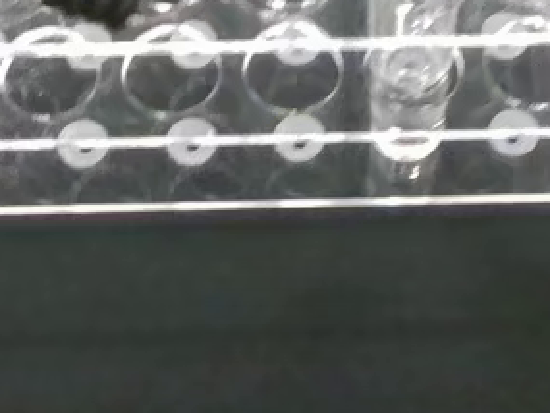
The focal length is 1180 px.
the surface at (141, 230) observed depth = 0.270 meters.
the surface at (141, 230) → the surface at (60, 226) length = 0.018 meters.
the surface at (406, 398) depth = 0.251 meters.
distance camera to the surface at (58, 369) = 0.258 meters.
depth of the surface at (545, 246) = 0.264 meters.
